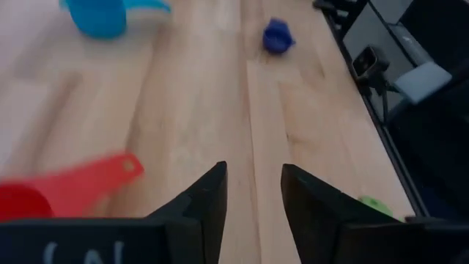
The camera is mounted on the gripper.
Work out how far the gripper fingertips are from the red cup located at (44, 192). Report lengths in m. -> 0.153m.
